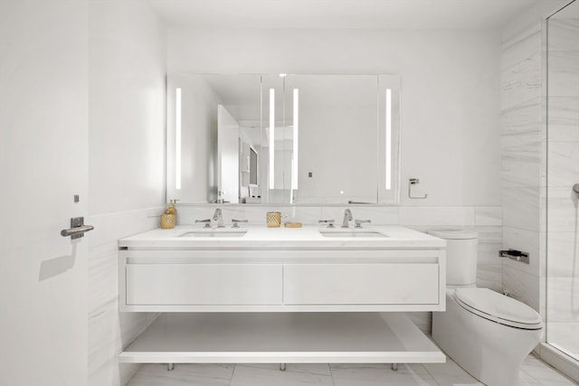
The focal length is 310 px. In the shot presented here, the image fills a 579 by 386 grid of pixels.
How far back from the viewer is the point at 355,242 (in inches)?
67.8

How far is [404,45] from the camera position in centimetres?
238

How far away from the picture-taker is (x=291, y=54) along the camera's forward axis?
93.7 inches

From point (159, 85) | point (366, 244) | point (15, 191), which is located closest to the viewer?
point (15, 191)

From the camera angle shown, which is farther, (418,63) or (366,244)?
(418,63)

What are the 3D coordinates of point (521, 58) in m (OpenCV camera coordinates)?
(1.65, -0.96, 2.23)

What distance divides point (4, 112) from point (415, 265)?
1.88 m

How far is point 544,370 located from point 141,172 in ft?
9.21

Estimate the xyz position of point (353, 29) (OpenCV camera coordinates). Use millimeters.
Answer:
(485, -1246, 2379)

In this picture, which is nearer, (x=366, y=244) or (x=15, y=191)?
(x=15, y=191)

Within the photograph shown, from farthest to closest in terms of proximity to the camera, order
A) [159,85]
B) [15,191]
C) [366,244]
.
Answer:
[159,85], [366,244], [15,191]

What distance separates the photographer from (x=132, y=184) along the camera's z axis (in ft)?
6.02

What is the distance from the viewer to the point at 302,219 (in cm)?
238

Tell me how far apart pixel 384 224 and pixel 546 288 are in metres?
1.10

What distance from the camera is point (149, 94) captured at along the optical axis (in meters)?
2.07

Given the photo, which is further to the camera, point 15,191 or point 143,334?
point 143,334

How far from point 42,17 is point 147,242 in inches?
42.5

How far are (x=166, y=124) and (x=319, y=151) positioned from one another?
45.9 inches

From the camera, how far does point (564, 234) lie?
2047mm

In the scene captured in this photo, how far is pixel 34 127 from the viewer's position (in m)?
1.09

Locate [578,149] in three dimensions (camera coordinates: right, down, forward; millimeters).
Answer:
(1856, -279, 2008)

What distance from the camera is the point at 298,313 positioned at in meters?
2.21

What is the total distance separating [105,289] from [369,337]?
1498mm
